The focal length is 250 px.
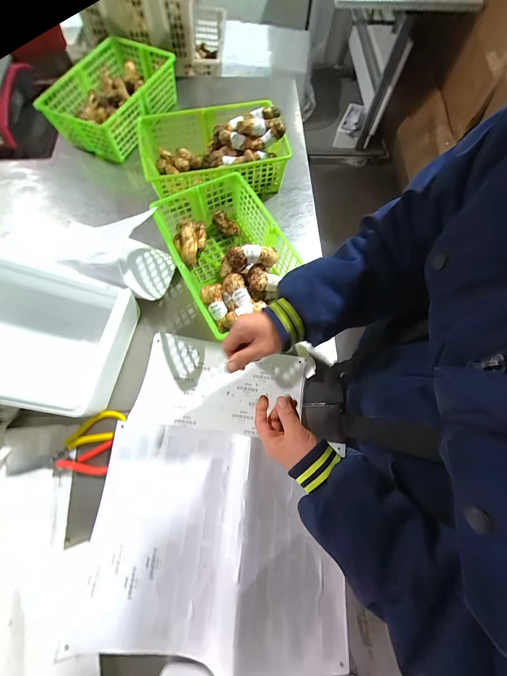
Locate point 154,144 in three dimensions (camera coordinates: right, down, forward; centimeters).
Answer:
(-25.3, -49.5, 64.6)

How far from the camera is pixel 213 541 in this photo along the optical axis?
413 mm

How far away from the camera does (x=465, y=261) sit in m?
0.189

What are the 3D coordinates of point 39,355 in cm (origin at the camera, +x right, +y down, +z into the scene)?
(-40.2, 3.2, 47.4)

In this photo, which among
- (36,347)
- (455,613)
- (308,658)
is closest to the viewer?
(455,613)

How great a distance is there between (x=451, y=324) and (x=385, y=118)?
5.895 ft

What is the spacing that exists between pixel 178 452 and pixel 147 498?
8.9 cm

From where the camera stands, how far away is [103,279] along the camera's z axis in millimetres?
439

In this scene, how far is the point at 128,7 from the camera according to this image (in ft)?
2.048

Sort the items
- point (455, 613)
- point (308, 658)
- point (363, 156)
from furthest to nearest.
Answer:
point (363, 156), point (308, 658), point (455, 613)

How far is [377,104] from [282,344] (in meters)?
1.707

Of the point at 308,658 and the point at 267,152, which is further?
the point at 267,152

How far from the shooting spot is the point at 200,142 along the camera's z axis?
62.5cm

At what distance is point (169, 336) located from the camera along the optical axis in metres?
0.534

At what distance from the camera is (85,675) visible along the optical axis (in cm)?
35.6

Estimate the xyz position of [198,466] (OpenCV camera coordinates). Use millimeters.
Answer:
(-96, 226, 443)

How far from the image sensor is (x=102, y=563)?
409 mm

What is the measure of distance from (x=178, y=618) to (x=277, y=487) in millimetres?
242

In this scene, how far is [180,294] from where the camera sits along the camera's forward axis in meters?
0.571

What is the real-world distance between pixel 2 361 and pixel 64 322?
11.5 centimetres

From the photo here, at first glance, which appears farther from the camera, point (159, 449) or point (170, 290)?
point (170, 290)

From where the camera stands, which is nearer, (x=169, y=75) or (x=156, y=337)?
(x=156, y=337)

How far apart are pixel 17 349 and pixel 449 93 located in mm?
1707
